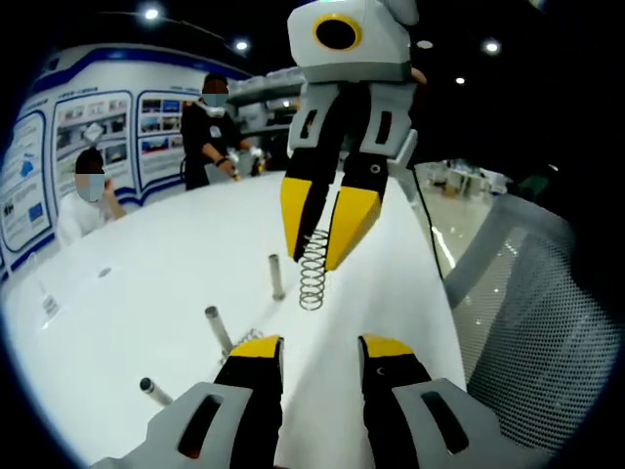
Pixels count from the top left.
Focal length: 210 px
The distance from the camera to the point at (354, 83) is 11.1 cm.
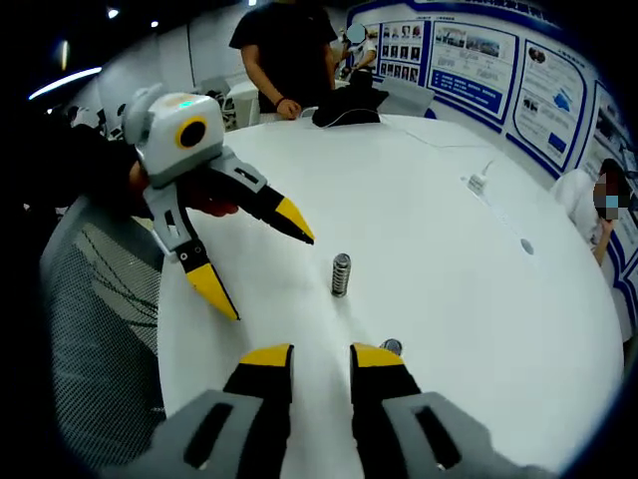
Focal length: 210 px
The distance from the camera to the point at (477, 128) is 148.0 cm.
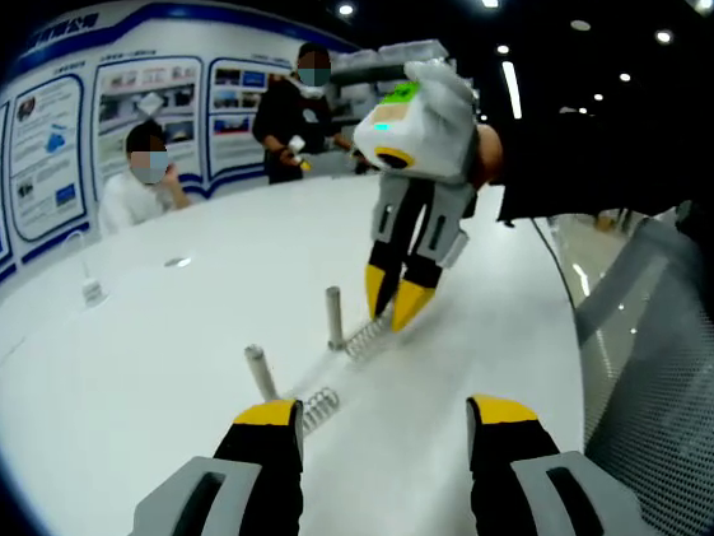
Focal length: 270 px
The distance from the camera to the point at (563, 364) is 18.6 cm.
